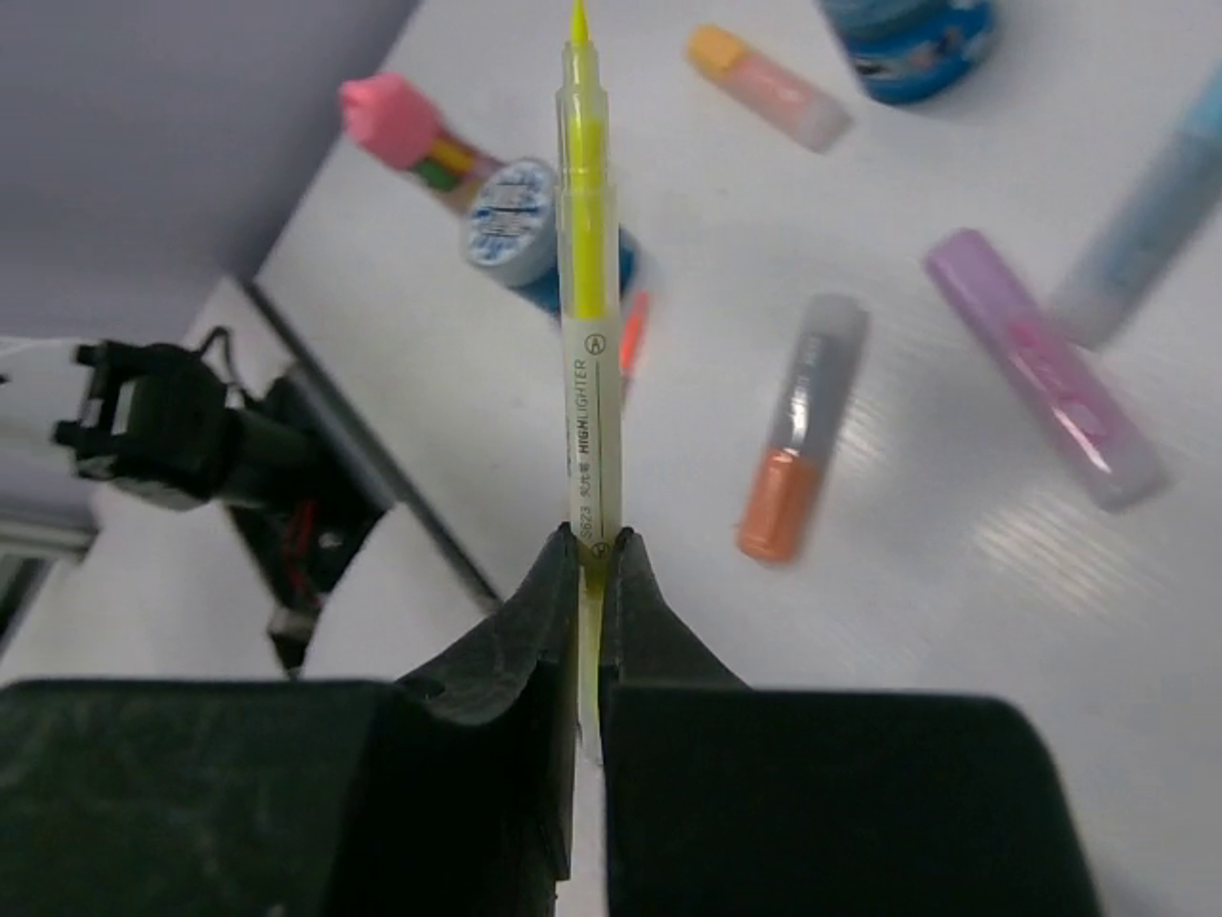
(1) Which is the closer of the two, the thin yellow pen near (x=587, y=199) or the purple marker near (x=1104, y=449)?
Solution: the thin yellow pen
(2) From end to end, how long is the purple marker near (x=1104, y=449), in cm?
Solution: 12 cm
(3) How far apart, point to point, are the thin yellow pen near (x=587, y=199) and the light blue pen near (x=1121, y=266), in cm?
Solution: 23 cm
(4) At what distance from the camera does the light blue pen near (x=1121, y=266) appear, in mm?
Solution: 259 mm
